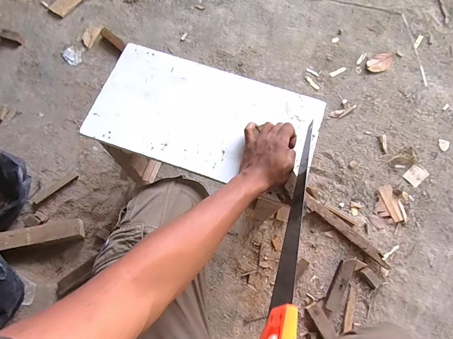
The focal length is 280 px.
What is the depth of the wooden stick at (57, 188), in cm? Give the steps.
Edges: (32, 202), (76, 172)
Actual span ≈ 13.6 cm
Span in the image = √((76 - 32)² + (202 - 172)²) = 53 px
Distance from the camera = focal length × actual span / span in the image = 280 × 13.6 / 53 = 71.8 cm
